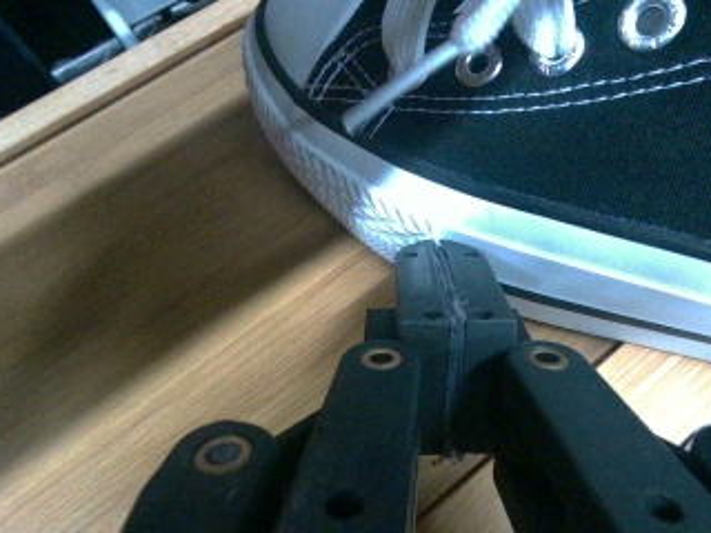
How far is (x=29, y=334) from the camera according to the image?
0.14 m

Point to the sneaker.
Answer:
(632, 143)

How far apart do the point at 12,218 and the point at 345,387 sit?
16.1 centimetres

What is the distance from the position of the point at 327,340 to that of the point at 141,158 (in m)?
0.10

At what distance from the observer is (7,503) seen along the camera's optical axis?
0.392 ft

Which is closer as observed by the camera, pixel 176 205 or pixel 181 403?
pixel 181 403

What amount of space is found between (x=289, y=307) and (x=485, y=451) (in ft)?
0.21

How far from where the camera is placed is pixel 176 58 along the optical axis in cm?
19.7

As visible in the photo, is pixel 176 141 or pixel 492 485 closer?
pixel 492 485

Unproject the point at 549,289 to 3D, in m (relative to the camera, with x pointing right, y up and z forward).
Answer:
(0.038, -0.005, 0.092)

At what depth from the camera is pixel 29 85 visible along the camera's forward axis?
1355mm

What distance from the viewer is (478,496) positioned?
0.08 meters

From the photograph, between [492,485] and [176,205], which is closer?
[492,485]

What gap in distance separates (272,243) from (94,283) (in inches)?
2.19

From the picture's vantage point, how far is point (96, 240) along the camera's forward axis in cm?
15.8

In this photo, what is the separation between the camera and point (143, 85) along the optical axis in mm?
193

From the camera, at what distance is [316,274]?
5.21 inches

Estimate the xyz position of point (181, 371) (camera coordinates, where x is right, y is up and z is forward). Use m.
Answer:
(-0.044, -0.027, 0.126)
